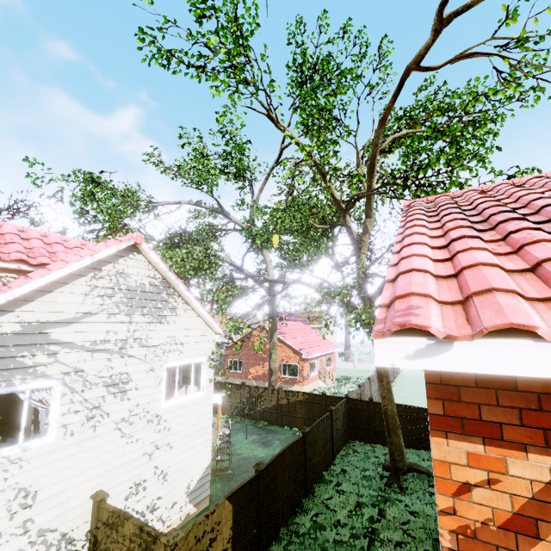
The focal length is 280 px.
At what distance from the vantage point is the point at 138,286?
8.83m

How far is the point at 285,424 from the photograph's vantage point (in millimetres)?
18516

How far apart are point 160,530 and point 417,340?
11.2 metres

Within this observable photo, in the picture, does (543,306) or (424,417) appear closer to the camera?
(543,306)

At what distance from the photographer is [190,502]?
32.3ft

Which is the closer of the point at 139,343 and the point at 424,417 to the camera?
the point at 139,343

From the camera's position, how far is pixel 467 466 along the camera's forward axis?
7.29ft

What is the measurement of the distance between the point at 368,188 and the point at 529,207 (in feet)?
27.7

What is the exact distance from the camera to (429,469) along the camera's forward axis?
1288cm

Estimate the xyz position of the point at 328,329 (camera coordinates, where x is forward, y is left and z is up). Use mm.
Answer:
(8156, -1568, -1593)

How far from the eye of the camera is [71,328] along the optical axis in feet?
23.3

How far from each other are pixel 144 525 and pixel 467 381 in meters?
7.59

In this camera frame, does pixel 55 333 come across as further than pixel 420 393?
No

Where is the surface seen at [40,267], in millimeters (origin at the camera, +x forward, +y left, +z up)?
(6922, 5894, 205)

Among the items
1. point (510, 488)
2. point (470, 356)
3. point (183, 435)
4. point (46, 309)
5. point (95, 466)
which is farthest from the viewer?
point (183, 435)

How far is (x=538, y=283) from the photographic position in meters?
2.16

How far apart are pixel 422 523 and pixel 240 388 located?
13706 mm

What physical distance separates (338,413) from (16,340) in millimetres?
14279

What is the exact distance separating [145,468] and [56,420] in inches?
131

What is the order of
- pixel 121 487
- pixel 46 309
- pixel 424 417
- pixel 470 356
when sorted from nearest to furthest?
pixel 470 356 < pixel 46 309 < pixel 121 487 < pixel 424 417

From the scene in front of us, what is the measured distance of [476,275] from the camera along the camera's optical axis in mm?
2367

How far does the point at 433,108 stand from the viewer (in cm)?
1112

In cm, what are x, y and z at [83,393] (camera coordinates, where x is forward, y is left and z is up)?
(723, 503, -311)
